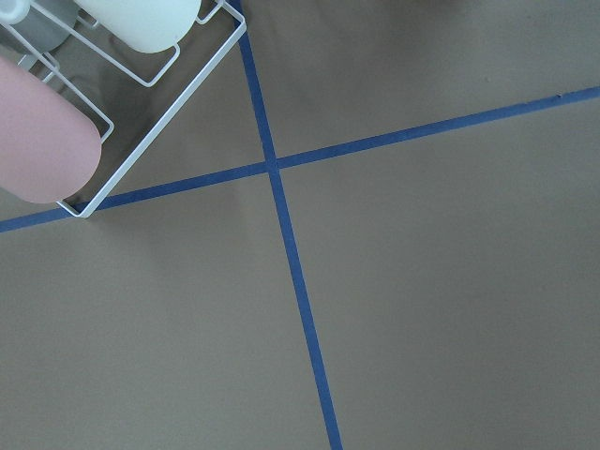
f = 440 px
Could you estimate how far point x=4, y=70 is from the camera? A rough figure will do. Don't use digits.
Two hundred fifty-two millimetres.
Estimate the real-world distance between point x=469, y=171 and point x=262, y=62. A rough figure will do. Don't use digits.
Two hundred nine millimetres.
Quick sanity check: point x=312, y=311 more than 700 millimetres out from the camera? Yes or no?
No.
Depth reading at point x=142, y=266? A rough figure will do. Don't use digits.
Three hundred eighty-one millimetres.
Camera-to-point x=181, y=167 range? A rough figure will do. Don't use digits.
Three hundred eighty-six millimetres.
